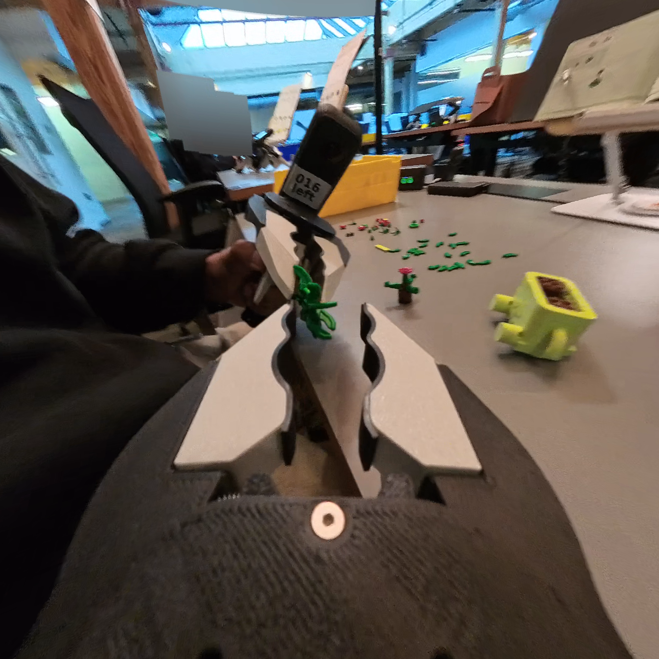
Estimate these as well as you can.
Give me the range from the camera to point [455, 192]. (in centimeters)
69.1
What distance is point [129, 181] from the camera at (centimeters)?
102.0
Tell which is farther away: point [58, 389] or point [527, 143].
point [527, 143]
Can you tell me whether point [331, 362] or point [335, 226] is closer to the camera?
point [331, 362]
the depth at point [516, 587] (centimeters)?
4.3
